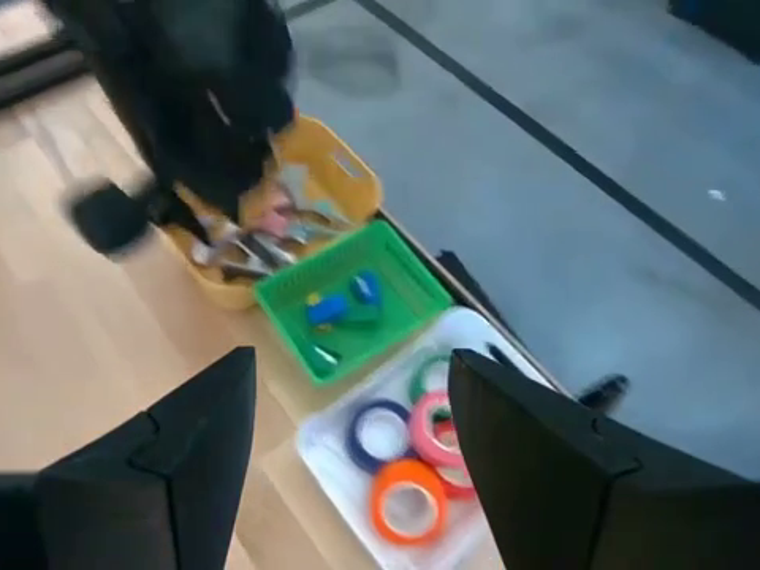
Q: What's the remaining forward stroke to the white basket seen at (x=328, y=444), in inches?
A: 11.2 inches
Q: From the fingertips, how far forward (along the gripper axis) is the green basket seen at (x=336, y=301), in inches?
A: 14.0 inches
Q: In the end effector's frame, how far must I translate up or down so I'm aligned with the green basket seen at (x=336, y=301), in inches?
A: 5.3 inches down
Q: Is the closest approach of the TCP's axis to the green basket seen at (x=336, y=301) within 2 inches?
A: No
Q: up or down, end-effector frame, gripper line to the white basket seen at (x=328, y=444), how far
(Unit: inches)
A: 9.5 inches down
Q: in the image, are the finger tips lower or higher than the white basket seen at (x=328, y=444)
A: Higher
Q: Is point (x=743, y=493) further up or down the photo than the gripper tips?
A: Down
